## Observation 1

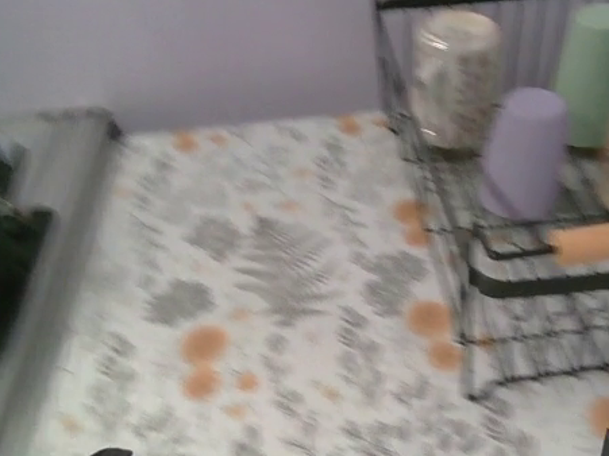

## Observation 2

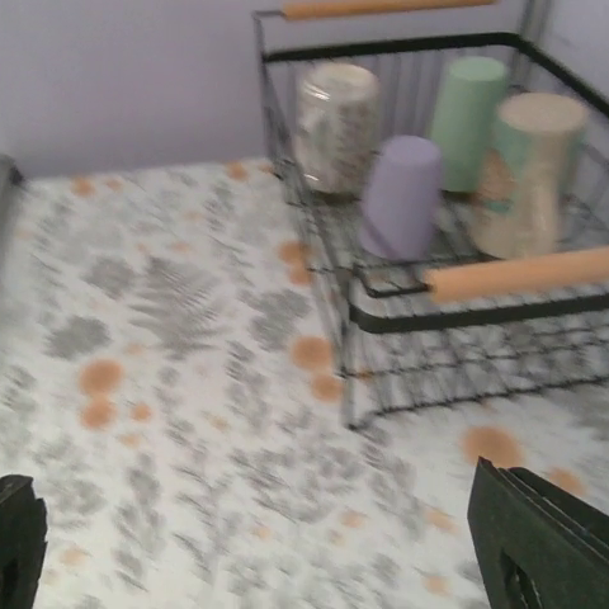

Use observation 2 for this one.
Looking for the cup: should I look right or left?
Right
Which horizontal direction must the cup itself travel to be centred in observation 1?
Left
